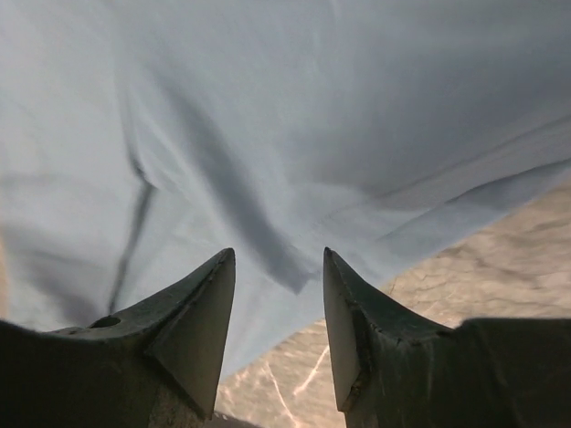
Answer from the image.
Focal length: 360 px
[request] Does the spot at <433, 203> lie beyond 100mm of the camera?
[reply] yep
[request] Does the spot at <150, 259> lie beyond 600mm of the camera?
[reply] nope
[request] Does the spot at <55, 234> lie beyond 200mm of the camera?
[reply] yep
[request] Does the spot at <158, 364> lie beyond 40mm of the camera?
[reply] yep
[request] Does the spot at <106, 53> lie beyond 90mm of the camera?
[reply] yep
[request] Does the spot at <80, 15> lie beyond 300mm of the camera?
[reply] nope
